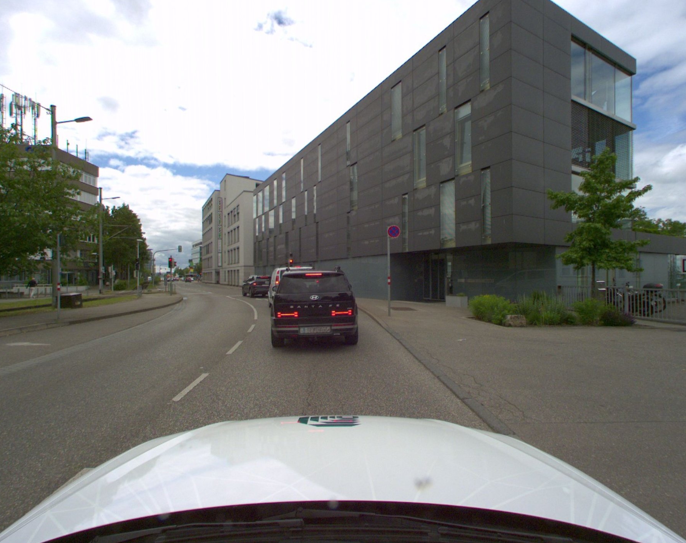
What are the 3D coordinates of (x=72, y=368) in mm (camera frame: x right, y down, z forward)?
(-4851, 1710, 6401)

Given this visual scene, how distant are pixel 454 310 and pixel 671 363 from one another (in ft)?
28.1

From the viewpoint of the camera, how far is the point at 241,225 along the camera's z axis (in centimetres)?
5773

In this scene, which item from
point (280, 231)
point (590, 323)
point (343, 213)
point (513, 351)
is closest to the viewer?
point (513, 351)

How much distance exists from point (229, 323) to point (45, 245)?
7.52 metres

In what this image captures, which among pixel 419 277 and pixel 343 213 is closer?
pixel 419 277

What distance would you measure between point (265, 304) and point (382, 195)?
956cm

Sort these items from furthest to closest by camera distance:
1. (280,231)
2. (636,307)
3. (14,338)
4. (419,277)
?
1. (280,231)
2. (419,277)
3. (636,307)
4. (14,338)

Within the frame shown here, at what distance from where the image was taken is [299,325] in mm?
7347

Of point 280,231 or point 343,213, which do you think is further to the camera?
point 280,231

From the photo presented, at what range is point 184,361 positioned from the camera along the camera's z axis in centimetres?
677

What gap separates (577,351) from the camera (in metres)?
7.15

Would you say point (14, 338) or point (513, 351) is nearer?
point (513, 351)

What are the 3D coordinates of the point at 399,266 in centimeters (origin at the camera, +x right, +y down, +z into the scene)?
(336, -29, 2271)

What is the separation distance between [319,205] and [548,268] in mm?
18718

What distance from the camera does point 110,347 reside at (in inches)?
338

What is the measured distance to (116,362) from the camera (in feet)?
22.4

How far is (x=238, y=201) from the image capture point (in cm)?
5957

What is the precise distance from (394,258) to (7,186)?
1782cm

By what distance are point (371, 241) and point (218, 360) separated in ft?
58.6

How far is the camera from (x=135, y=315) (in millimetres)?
15724

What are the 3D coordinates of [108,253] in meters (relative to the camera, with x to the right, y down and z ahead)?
(-35.24, -2.69, 54.14)

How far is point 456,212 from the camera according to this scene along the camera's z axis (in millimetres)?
17365
